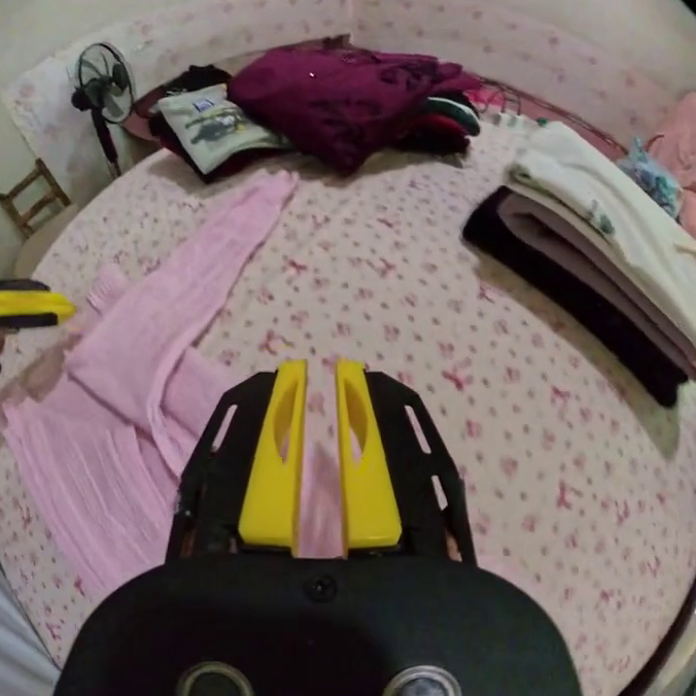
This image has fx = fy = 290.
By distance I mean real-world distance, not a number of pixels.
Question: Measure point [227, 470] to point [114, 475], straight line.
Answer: approx. 0.236m

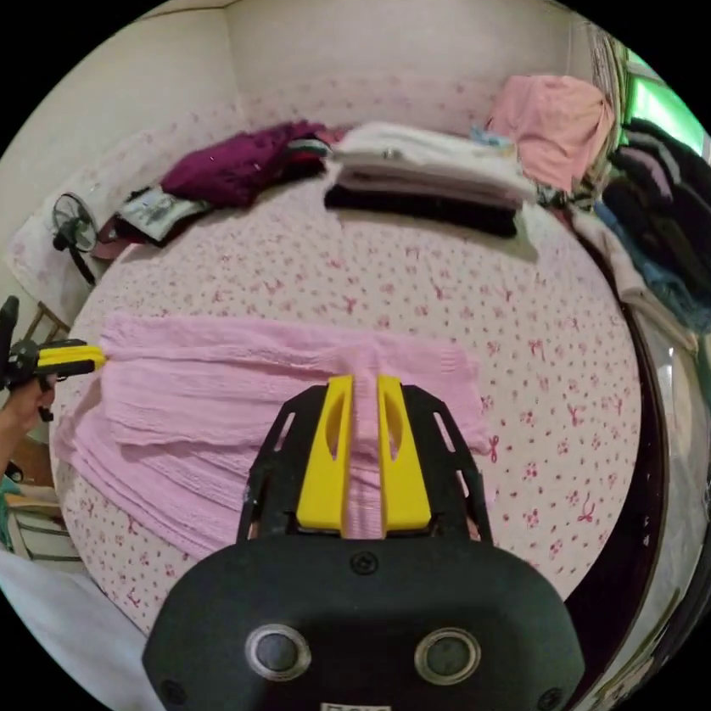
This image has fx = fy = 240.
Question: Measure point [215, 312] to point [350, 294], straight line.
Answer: approx. 0.206m

